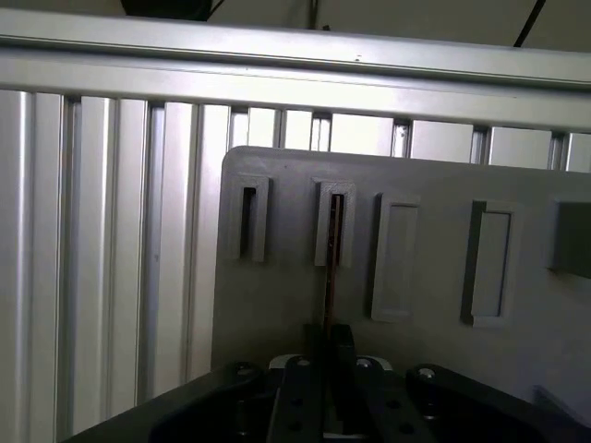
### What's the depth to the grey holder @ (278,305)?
Its depth is about 172 mm.

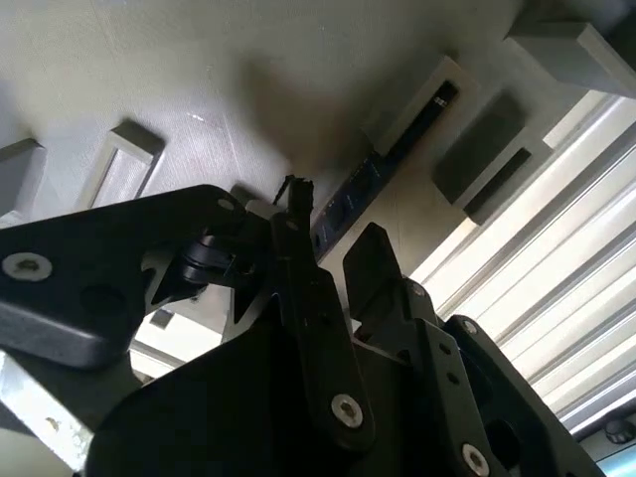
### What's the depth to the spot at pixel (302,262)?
Its depth is about 100 mm.

